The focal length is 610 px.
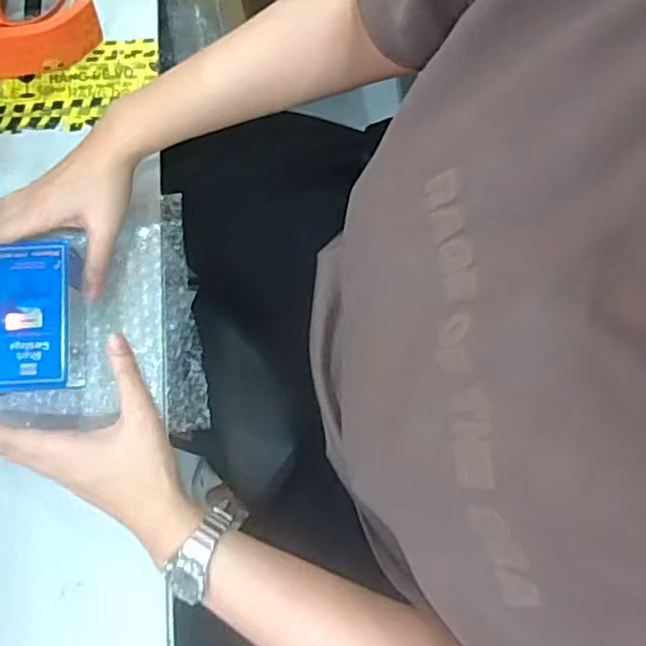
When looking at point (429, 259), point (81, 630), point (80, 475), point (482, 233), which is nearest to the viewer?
point (482, 233)

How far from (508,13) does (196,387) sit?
1.169 feet

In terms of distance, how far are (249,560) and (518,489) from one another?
0.685ft

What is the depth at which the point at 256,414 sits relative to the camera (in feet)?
1.930

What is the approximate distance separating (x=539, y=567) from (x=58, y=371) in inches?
12.41

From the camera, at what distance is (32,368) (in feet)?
1.331

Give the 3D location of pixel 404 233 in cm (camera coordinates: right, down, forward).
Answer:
(3.3, -4.0, 27.2)

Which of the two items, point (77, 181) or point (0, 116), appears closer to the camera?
point (77, 181)

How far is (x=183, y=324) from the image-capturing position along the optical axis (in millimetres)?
486

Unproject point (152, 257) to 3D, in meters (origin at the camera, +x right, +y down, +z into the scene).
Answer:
(-0.140, -0.054, 0.482)

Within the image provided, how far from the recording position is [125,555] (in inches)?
18.47

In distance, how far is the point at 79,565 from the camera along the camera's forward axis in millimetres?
460

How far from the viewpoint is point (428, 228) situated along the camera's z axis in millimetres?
253

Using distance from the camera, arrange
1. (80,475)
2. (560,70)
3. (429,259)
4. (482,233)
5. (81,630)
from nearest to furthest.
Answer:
(560,70) → (482,233) → (429,259) → (80,475) → (81,630)

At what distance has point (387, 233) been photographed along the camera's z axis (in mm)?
284

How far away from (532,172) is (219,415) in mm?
442

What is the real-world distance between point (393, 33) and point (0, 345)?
12.91 inches

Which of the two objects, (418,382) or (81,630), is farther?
(81,630)

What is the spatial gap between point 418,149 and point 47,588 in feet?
1.349

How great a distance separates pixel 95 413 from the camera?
465 millimetres

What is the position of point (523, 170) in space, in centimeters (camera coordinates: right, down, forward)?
(6.5, -5.2, 21.5)

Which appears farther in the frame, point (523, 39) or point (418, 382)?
point (418, 382)

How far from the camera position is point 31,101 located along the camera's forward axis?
18.81 inches
